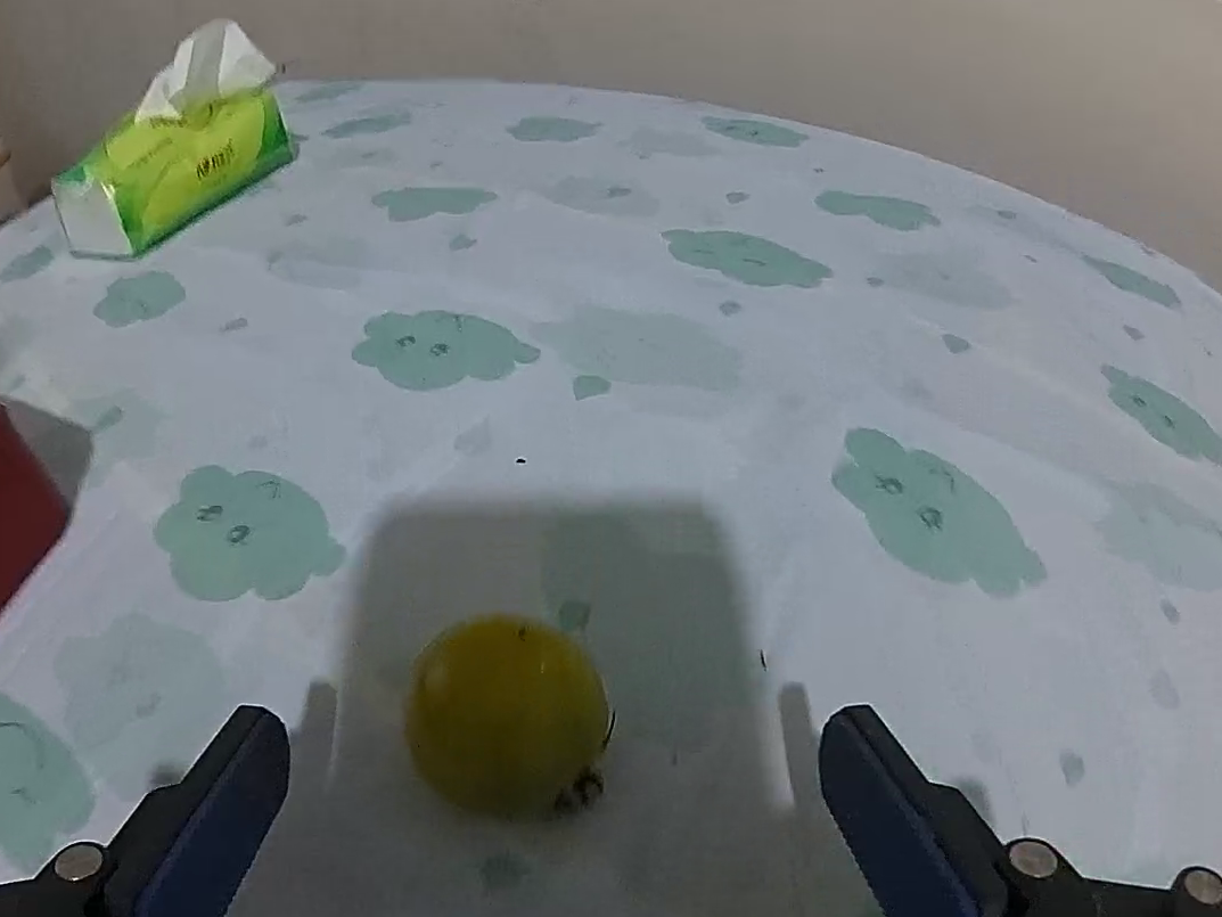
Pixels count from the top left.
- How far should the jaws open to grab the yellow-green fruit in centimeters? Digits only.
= 3.5
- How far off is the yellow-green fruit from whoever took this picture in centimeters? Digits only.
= 11.0
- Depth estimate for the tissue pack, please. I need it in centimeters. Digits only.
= 31.5
